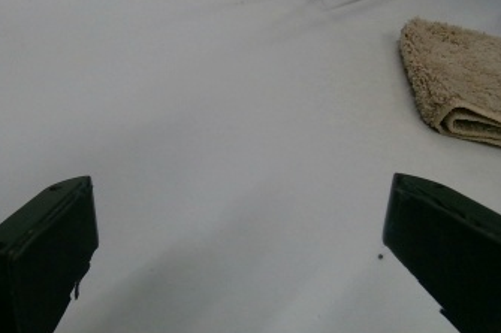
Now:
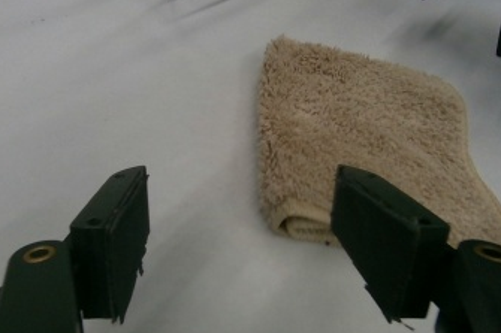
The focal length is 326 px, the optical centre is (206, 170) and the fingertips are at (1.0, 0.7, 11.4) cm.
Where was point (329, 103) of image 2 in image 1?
[460, 58]
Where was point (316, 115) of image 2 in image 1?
[452, 64]
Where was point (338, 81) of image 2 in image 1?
[463, 47]
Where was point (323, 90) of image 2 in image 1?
[454, 51]
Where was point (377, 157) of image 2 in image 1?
out of view
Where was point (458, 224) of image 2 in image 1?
out of view
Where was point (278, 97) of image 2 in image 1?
[424, 51]
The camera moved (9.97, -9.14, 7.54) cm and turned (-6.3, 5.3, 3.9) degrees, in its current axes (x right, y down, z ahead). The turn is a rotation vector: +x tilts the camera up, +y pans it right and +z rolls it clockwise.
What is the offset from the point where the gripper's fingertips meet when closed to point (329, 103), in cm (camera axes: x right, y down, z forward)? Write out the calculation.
Match in image 1: (460, 58)
Lens distortion: small
With the camera's turn undone = (460, 58) rotated by (6.3, -5.3, -3.9) degrees = (416, 9)
Shift in y = 9 - 103 = -94 px
Pixels from centre = 9 - 170 = -161 px
Depth = (focal length · move down - pixels from centre · move ahead) / shift = (326 · (-9.14) - (-161) · 7.54) / (-94) = (-2979.64 - (-1213.94)) / (-94) = -1765.7 / (-94) = 18.8 cm
Right of the camera = (x - centre x) · depth / focal length = (329 - 206) · 18.8 / 326 = 7.1 cm
Down from the camera = (y - centre y) · depth / focal length = (103 - 170) · 18.8 / 326 = -3.9 cm
Offset = (right, down, depth) - fingertips = (7.1, -3.9, 18.8) - (1.0, 0.7, 11.4) = (6.1, -4.6, 7.4) cm
Would the fingertips close on that exact spot? no
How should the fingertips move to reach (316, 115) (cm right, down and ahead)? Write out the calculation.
Match in image 1: (452, 64)
Lens distortion: small
With the camera's turn undone = (452, 64) rotated by (6.3, -5.3, -3.9) degrees = (408, 15)
Shift in y = 15 - 115 = -100 px
Pixels from centre = 15 - 170 = -155 px
Depth = (focal length · move down - pixels from centre · move ahead) / shift = (326 · (-9.14) - (-155) · 7.54) / (-100) = (-2979.64 - (-1168.7)) / (-100) = -1810.94 / (-100) = 18.1 cm
Right of the camera = (x - centre x) · depth / focal length = (316 - 206) · 18.1 / 326 = 6.1 cm
Down from the camera = (y - centre y) · depth / focal length = (115 - 170) · 18.1 / 326 = -3.1 cm
Offset = (right, down, depth) - fingertips = (6.1, -3.1, 18.1) - (1.0, 0.7, 11.4) = (5.1, -3.8, 6.7) cm
Would the fingertips close on that exact spot? no
